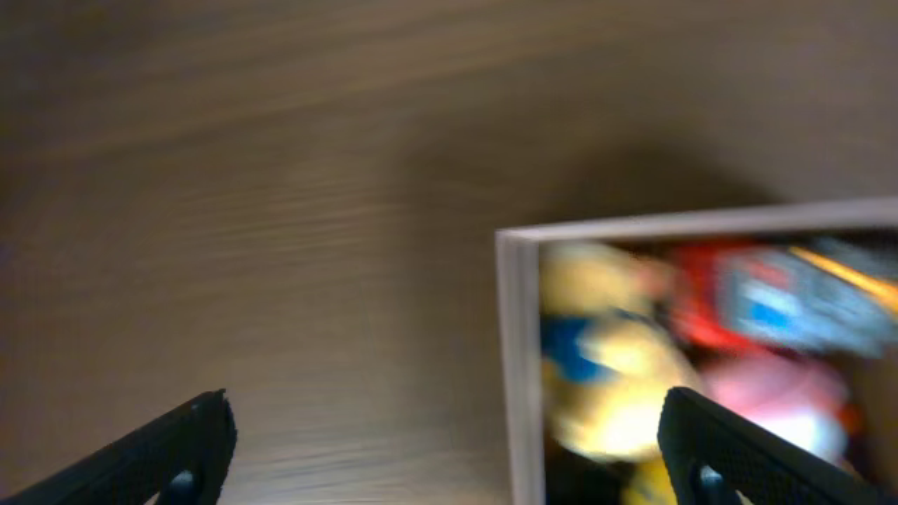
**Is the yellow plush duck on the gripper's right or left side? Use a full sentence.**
Relative to my fingers, the yellow plush duck is on my right.

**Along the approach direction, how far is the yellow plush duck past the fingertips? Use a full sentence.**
The yellow plush duck lies ahead of the gripper tips, along the gripper axis, by 0.109m.

